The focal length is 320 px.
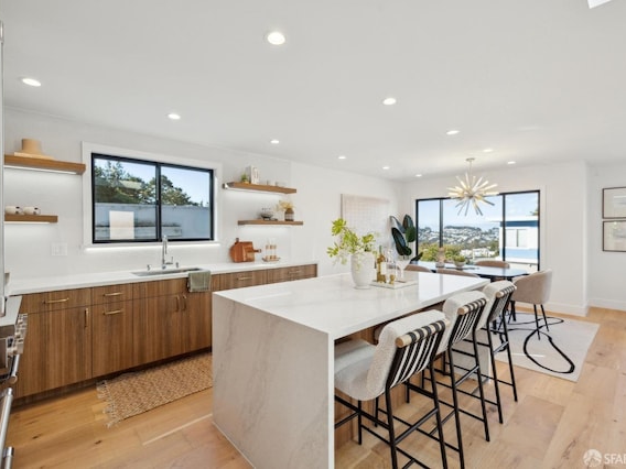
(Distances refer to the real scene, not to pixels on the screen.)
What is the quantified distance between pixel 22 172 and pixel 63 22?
1850mm

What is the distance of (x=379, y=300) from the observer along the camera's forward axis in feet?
6.77

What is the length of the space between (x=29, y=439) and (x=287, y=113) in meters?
3.17

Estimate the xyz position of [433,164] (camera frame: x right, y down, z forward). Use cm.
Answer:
(200, -116, 537)

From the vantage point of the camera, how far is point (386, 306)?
1885 mm

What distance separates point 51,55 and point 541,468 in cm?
390

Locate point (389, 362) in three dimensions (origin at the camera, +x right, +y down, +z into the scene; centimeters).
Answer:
(34, 57, 142)

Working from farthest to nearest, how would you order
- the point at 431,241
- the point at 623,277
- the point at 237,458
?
the point at 431,241, the point at 623,277, the point at 237,458

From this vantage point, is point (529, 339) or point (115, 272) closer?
point (115, 272)

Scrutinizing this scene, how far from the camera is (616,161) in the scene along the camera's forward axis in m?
5.25

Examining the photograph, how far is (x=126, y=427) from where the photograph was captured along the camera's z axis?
224 cm

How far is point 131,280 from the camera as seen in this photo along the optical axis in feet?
9.63

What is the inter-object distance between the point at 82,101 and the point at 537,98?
382cm

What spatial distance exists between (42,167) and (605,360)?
585cm

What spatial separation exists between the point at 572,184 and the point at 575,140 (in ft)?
5.22

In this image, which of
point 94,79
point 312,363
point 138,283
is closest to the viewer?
point 312,363

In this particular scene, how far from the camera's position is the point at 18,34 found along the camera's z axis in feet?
5.83

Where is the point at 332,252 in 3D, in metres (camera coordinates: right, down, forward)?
(0.14, 0.13, 2.36)

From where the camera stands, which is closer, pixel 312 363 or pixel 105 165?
pixel 312 363

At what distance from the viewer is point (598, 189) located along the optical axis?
563 cm

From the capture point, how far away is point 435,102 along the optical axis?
2.79 m

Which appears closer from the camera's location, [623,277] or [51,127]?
[51,127]

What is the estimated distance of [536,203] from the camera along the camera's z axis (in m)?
5.68
